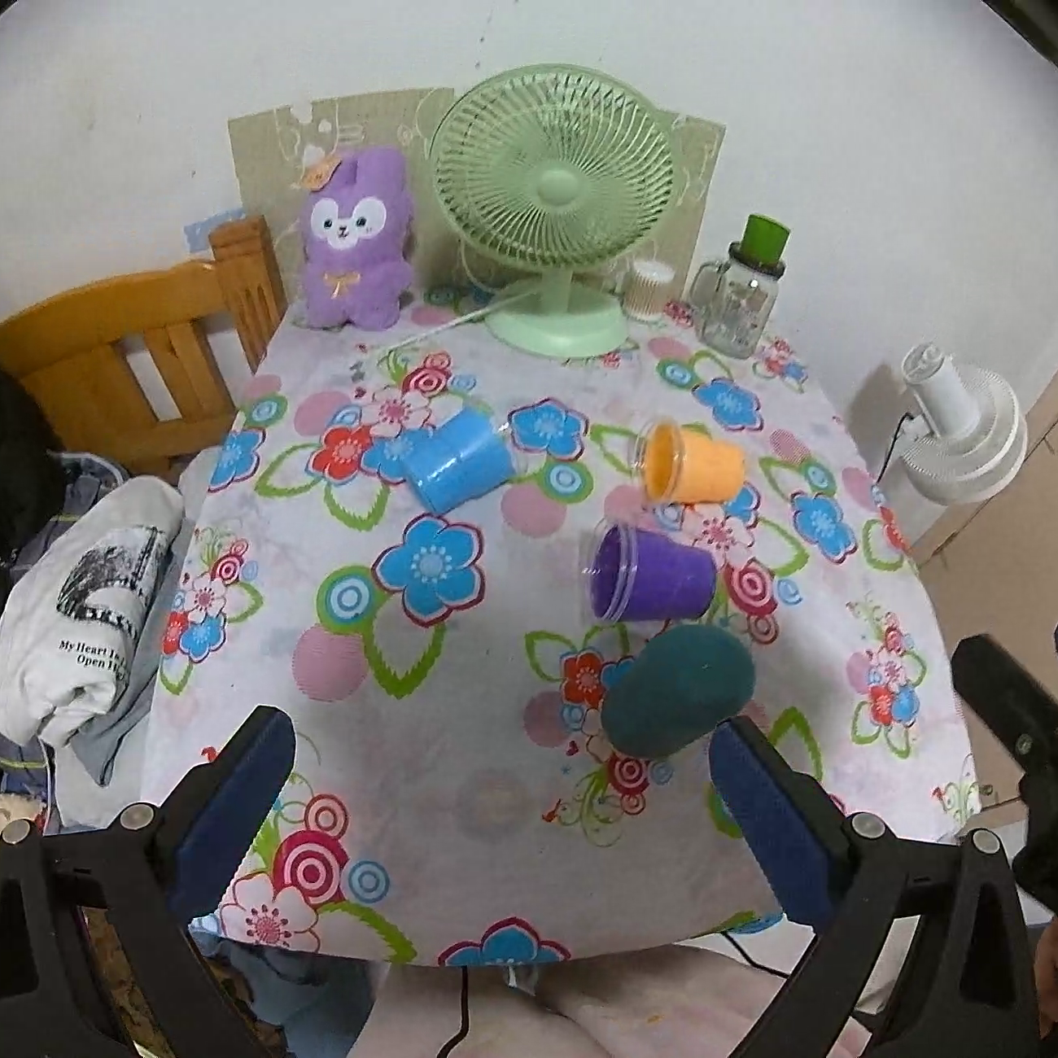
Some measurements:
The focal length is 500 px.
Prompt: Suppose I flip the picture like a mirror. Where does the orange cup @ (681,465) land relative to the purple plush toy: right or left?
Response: Left

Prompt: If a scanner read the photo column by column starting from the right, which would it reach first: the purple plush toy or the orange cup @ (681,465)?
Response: The orange cup

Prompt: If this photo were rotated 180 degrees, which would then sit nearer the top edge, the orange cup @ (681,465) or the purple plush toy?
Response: The orange cup

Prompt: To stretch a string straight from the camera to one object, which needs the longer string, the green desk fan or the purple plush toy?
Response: The purple plush toy

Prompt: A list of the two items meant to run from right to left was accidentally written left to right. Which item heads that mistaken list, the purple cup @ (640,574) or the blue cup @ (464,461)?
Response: The blue cup

